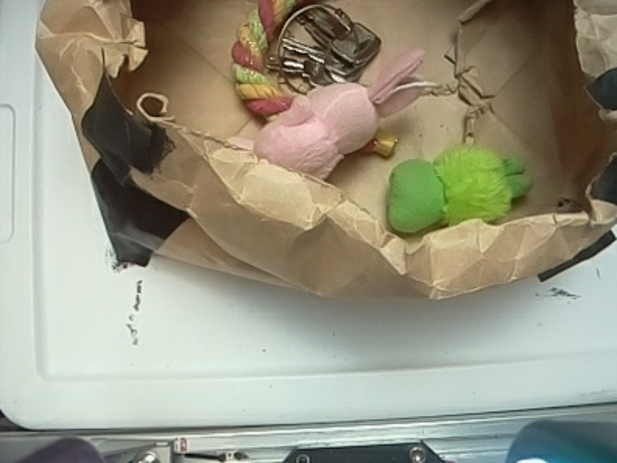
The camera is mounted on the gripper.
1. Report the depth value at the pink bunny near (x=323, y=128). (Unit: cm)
25
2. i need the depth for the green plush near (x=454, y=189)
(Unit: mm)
259
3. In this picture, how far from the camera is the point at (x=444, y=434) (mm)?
265
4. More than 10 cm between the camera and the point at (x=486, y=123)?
yes
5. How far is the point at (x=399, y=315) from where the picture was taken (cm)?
27
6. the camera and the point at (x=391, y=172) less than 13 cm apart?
no
